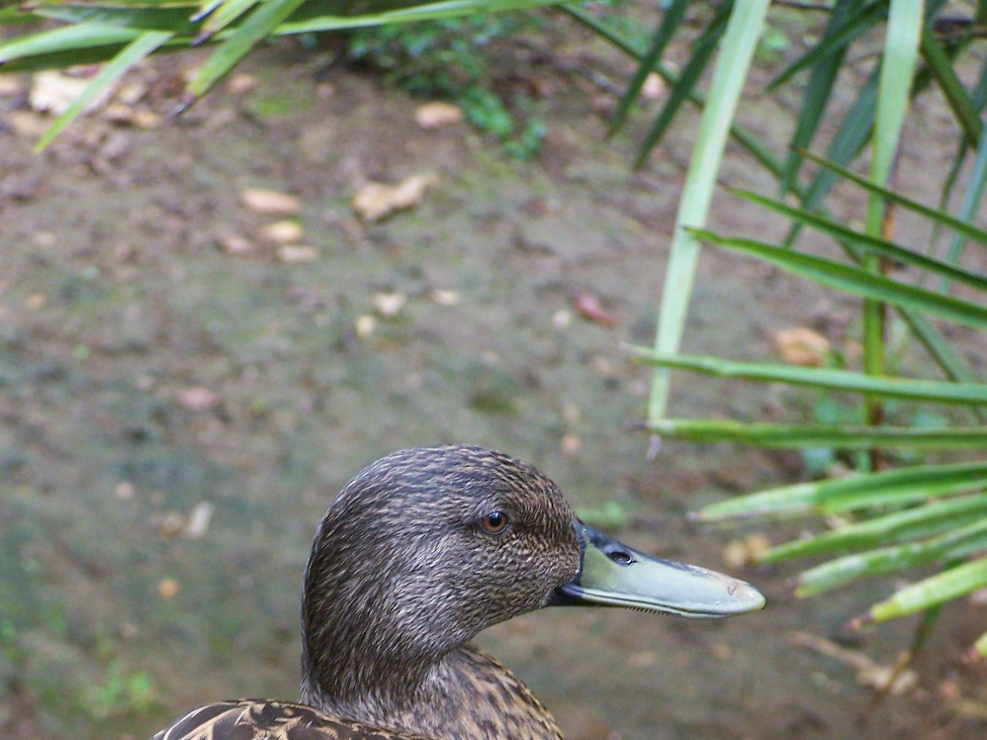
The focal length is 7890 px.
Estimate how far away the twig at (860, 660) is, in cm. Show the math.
Edge pixels: (790, 640), (914, 686)
Physical span ≈ 5.3 cm
Span in pixels = √((914 - 790)² + (686 - 640)²) = 132 px
Distance = focal length × physical span / span in pixels = 7890 × 5.3 / 132 = 316.8 cm
